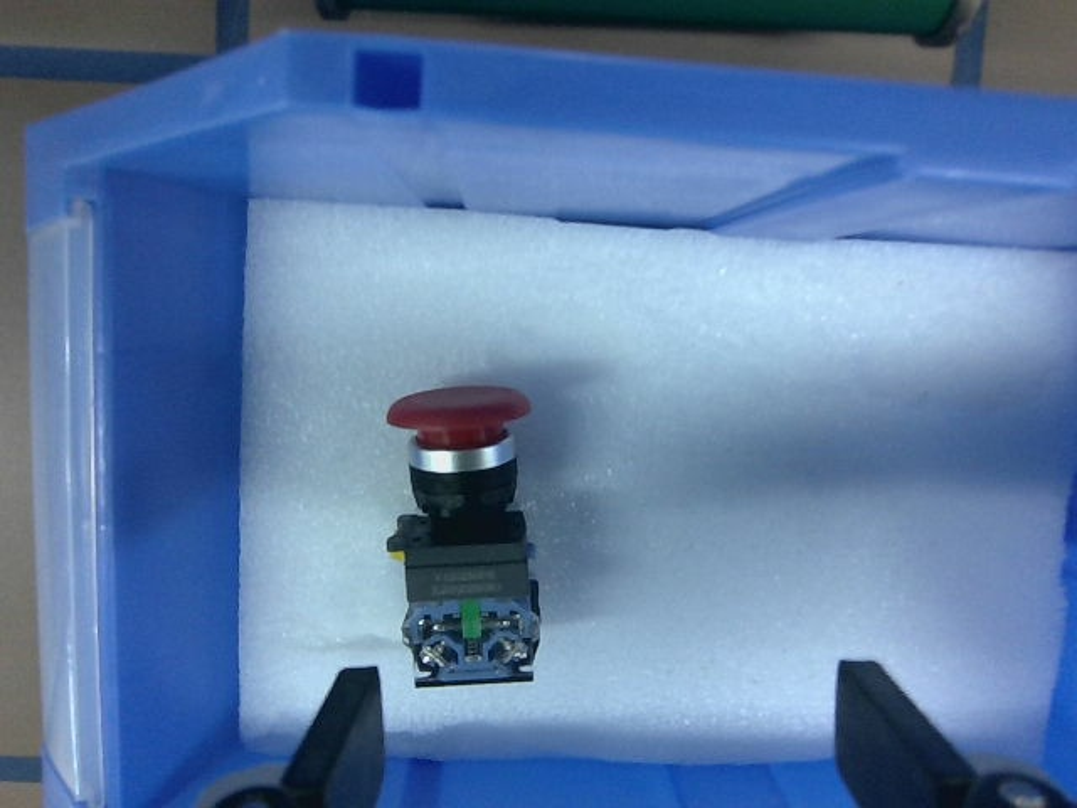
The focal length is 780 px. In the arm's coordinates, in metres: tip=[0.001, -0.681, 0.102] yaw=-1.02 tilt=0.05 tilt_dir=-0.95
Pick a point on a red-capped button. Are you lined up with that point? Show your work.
Red-capped button: pixel (463, 537)
Where the gripper would land: (573, 564)
Error right in the picture ≈ -0.032 m
Error up in the picture ≈ 0.019 m
Picture right, in the arm's axes = (cos(yaw), sin(yaw)) = (cos(-1.02), sin(-1.02)) = (0.523, -0.852)
Picture up, in the arm's axes = (-sin(yaw), cos(yaw)) = (0.852, 0.523)
Move = error right × picture right + error up × picture up = -0.032 × (0.523, -0.852) + 0.019 × (0.852, 0.523) = (-0.001, 0.037) m
New position = tip + move = (0.001, -0.681) + (-0.001, 0.037) = (0.000, -0.644) m
Length of the move = √((-0.001)² + 0.037²) = 0.037 m
Lined up (within 0.02 m)? 0.037 ≥ 0.02, so no
